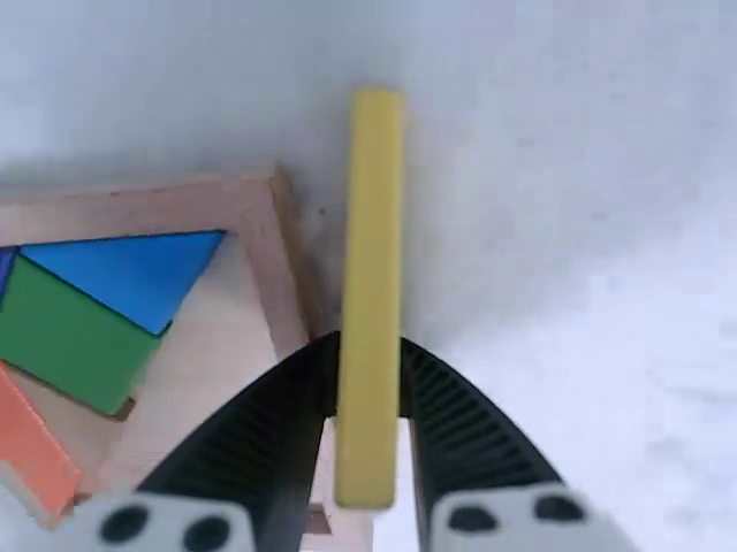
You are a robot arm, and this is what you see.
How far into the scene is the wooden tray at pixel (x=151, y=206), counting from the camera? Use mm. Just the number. 106
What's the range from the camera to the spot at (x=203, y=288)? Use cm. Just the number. 12.2
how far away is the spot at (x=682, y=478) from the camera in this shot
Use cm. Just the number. 13.9
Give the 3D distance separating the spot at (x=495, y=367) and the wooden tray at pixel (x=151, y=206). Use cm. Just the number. 8.5
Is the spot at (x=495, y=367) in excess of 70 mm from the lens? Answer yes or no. Yes.
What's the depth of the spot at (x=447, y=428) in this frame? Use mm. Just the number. 95
